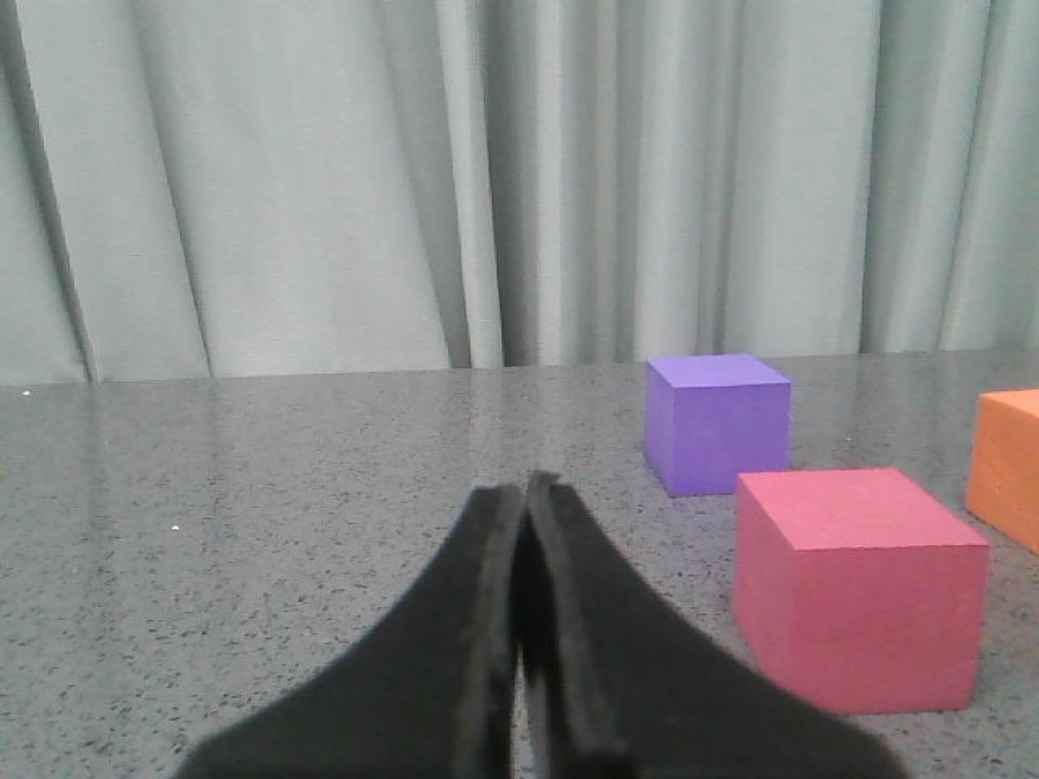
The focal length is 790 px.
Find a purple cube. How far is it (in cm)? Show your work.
Position in the image: (716, 406)
Opposite edges: (645, 425), (789, 425)
Apparent size = 789 - 645 = 144 px
Actual size ≈ 7.9 cm
Distance from the camera = focal length · actual size / apparent size = 790 · 7.9 / 144 = 43.3 cm
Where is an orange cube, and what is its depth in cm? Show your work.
Position in the image: (1004, 461)
Opposite edges: (1002, 391), (1002, 531)
Apparent size = 531 - 391 = 140 px
Actual size ≈ 6.4 cm
Distance from the camera = focal length · actual size / apparent size = 790 · 6.4 / 140 = 36.1 cm
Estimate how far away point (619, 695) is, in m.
0.065
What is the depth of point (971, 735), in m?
0.244
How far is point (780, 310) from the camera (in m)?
0.692
